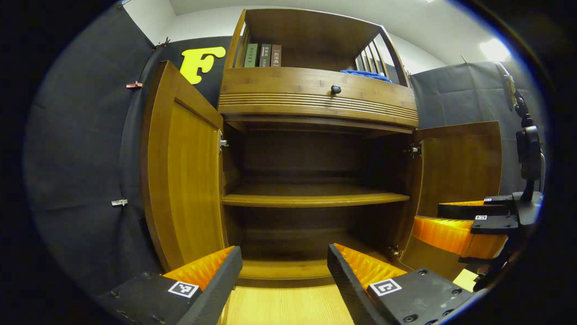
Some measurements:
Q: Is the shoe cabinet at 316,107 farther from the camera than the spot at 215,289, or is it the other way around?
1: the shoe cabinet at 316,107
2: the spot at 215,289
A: 1
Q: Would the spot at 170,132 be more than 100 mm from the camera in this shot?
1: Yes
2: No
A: 1
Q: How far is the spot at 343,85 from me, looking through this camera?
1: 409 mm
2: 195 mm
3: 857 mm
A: 1
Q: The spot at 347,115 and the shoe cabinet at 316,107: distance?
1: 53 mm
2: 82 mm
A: 2
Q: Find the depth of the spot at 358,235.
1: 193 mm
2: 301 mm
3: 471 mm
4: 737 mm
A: 4
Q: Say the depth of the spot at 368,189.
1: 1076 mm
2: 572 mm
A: 2
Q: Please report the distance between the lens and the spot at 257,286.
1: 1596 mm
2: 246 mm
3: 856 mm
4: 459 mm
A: 4
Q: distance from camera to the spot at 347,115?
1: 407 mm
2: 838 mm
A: 1
